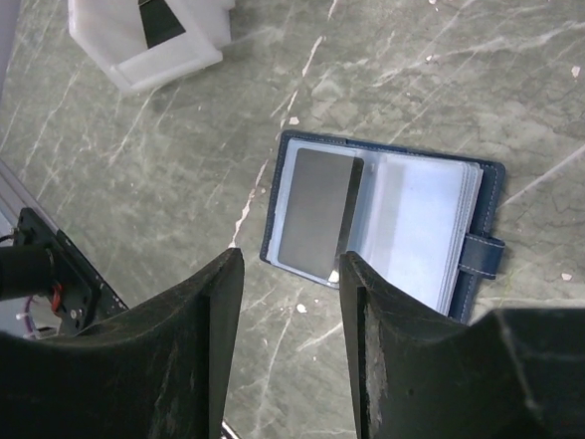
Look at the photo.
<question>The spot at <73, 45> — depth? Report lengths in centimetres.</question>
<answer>approximately 47.5 centimetres</answer>
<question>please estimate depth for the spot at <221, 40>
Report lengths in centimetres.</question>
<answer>approximately 31.2 centimetres</answer>
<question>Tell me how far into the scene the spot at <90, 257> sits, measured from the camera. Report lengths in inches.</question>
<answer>approximately 18.2 inches</answer>
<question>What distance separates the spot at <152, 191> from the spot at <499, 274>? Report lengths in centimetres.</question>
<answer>approximately 31.7 centimetres</answer>
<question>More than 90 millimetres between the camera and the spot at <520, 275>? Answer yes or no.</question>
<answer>yes</answer>
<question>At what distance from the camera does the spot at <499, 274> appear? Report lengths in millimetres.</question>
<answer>approximately 220 millimetres</answer>
